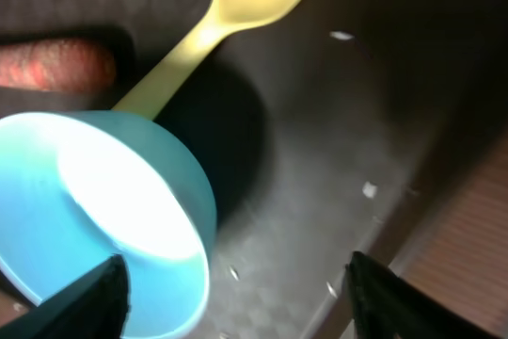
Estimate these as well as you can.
To approach the light blue cup, should a gripper at the image's centre head right or left in the picture?
Answer:
Left
Which of the light blue cup or the orange carrot survives longer if the picture is cropped upward from its bottom?
Answer:
The orange carrot
If the arm reached for the image centre instead of the orange carrot, which way would it need to shift to reach the orange carrot, left or right?
Answer:
Left
As seen from the camera, a string stretched from the light blue cup to the gripper would run in which direction, left or right?
Answer:
Right
